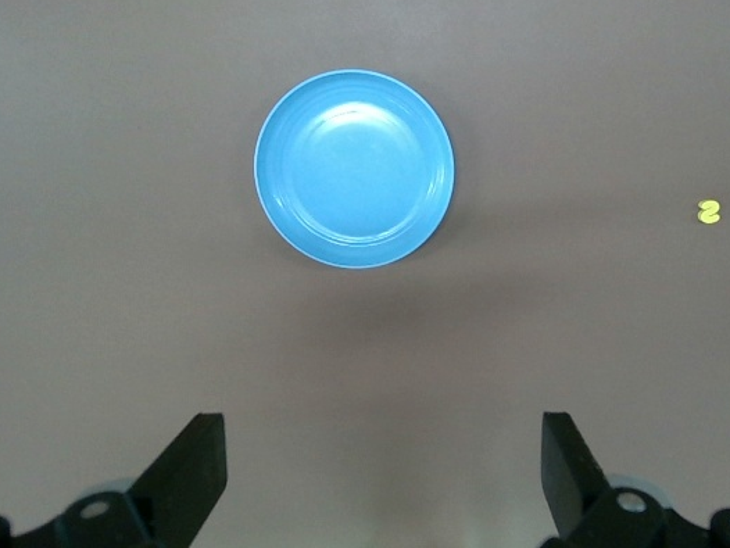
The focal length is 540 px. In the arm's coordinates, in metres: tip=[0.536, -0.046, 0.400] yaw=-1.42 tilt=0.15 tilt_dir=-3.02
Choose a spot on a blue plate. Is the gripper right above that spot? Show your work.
Blue plate: at (354, 165)
Spot straight below the gripper: (410, 189)
Error right in the image ≈ -0.056 m
Error up in the image ≈ 0.027 m
Image right, in the arm's axes = (cos(yaw), sin(yaw)) = (cos(-1.42), sin(-1.42)) = (0.150, -0.989)
Image up, in the arm's axes = (-sin(yaw), cos(yaw)) = (0.989, 0.150)
Move = error right × image right + error up × image up = -0.056 × (0.150, -0.989) + 0.027 × (0.989, 0.150) = (0.018, 0.059) m
Goal = tip + move = (0.536, -0.046) + (0.018, 0.059) = (0.554, 0.013) m
Length of the move = √(0.018² + 0.059²) = 0.062 m
Lined up (within 0.02 m)? 0.062 ≥ 0.02, so no
